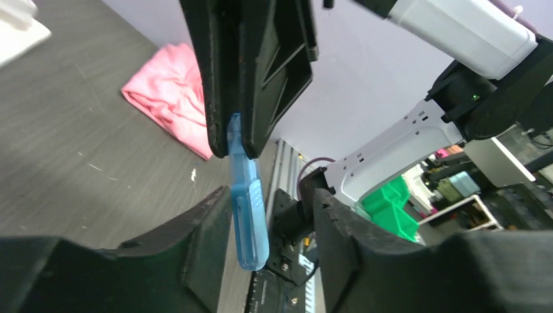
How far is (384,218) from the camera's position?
82.4cm

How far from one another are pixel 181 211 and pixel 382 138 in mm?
316

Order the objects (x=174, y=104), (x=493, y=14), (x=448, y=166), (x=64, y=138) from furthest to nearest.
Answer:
(x=448, y=166), (x=174, y=104), (x=64, y=138), (x=493, y=14)

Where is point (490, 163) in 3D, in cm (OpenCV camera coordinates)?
(72.4, 1.9, 94.4)

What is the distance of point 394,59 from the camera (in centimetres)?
65.2

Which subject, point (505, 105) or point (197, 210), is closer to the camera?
point (197, 210)

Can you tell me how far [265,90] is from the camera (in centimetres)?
14.8

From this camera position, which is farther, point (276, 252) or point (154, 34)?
point (154, 34)

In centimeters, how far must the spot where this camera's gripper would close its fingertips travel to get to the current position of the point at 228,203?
2.7

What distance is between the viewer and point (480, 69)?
1.016ft

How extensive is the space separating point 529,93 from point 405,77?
14.87 inches

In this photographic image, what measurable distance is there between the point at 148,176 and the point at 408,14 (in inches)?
14.91

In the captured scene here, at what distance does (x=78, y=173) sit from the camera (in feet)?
1.12

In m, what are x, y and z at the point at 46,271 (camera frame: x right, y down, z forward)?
(-0.026, 0.013, 0.032)

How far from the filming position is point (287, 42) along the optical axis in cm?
17.0

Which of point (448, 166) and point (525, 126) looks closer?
point (525, 126)

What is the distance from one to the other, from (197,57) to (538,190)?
476.0cm

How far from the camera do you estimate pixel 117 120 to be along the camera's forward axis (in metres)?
0.43

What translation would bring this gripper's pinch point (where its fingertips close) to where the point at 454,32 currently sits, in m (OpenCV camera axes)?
(0.177, -0.141, 0.124)

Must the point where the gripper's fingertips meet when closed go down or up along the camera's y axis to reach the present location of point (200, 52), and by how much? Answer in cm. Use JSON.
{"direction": "up", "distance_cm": 7.3}

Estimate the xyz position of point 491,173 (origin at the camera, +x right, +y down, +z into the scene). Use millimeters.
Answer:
(750, 52, 971)

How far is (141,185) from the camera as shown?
0.39 meters

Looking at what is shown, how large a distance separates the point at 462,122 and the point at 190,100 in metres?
0.47

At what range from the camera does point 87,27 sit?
1.692 ft

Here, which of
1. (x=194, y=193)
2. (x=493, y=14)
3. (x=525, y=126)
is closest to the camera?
(x=493, y=14)

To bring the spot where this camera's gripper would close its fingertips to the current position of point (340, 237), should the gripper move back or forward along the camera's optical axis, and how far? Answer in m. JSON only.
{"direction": "back", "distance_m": 0.067}

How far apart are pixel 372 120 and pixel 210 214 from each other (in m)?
0.71
